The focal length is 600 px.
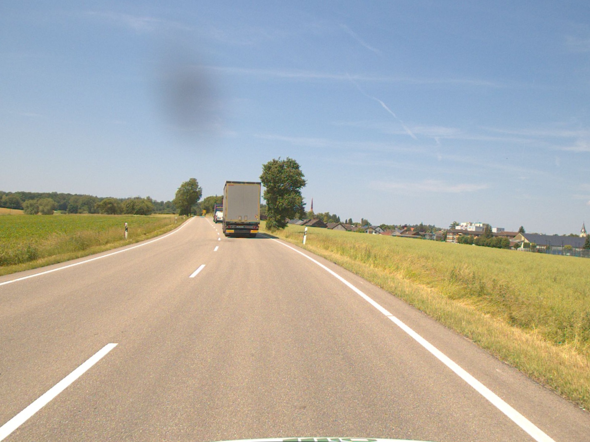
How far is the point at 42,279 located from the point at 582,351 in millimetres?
11659

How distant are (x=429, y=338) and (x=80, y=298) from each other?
6710 millimetres

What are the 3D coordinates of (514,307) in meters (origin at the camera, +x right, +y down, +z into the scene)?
(5.10, 1.91, 13.82)

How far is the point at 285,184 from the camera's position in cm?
7774

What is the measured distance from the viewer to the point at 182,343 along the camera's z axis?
7.37 meters

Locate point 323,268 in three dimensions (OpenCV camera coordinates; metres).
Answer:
(0.87, 1.40, 18.56)

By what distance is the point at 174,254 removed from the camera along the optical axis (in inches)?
948

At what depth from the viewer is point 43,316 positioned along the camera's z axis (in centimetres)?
920

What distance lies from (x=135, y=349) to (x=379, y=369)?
9.41 feet

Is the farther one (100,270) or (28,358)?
(100,270)

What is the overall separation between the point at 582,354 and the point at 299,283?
724 centimetres

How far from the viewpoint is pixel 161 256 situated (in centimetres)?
2292

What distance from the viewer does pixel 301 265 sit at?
63.4 feet

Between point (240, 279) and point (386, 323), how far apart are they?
268 inches

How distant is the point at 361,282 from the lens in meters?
14.5

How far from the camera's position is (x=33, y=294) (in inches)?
456

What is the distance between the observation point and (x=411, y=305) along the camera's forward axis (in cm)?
1073

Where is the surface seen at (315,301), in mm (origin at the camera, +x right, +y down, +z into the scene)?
(384, 1452, 11280)

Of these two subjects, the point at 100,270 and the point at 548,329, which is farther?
the point at 100,270

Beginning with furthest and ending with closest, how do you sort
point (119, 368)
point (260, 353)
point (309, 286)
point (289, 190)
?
point (289, 190), point (309, 286), point (260, 353), point (119, 368)

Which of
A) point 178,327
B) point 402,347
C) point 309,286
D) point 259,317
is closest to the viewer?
point 402,347

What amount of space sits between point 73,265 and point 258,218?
25.0 metres
